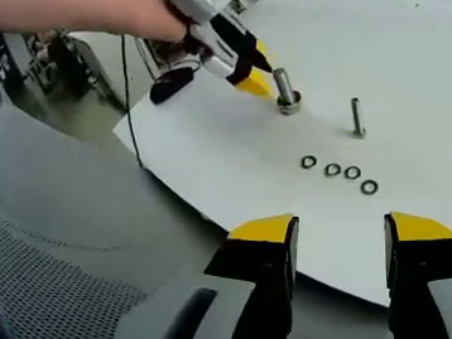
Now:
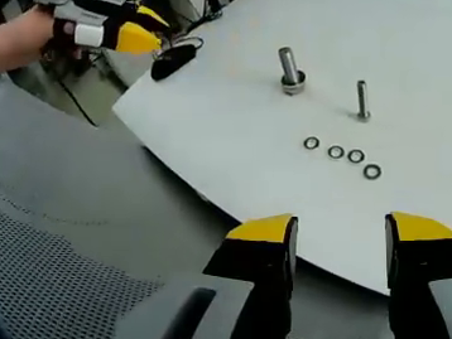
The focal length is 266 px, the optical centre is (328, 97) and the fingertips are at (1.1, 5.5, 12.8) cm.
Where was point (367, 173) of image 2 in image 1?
[364, 188]
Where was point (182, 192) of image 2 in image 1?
[185, 213]
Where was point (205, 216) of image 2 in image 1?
[207, 235]
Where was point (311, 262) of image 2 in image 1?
[314, 278]
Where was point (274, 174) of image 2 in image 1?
[273, 193]
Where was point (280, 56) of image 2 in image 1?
[275, 76]
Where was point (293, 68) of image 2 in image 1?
[288, 88]
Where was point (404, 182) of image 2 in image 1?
[401, 195]
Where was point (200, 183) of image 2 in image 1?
[201, 203]
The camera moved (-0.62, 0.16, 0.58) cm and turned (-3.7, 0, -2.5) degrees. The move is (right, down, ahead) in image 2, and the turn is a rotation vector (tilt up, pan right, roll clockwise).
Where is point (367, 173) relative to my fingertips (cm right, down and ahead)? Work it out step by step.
Same point in image 1: (364, 188)
Lens distortion: small
Without the rotation = (364, 188) rotated by (3.7, 0, 2.5) degrees = (360, 171)
Shift in x = 360 - 367 = -7 px, too small to triangulate
Depth by eye ≈ 27.8 cm
Right of the camera ≈ 4.2 cm
Down from the camera ≈ 8.2 cm
From the fingertips = (right, down, depth) - fingertips = (4.2, 8.2, 27.8) - (1.1, 5.5, 12.8) = (3.1, 2.7, 15.0) cm
Between the fingers? no
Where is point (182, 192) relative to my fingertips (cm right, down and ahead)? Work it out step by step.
Same point in image 1: (185, 213)
Lens distortion: too large to triangulate
Depth by eye ≈ 29.2 cm
Right of the camera ≈ -19.0 cm
Down from the camera ≈ 12.3 cm
From the fingertips = (right, down, depth) - fingertips = (-19.0, 12.3, 29.2) - (1.1, 5.5, 12.8) = (-20.1, 6.8, 16.4) cm
Between the fingers? no
